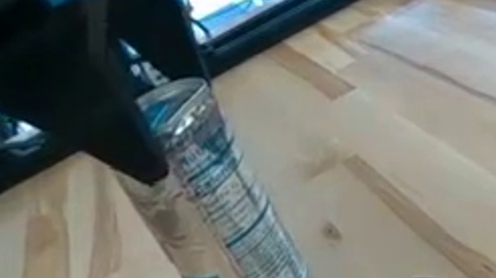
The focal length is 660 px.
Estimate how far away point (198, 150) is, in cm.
24.3
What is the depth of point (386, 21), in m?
0.63
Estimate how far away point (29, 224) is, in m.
0.60
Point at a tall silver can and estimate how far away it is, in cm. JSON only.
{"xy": [208, 210], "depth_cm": 25.3}
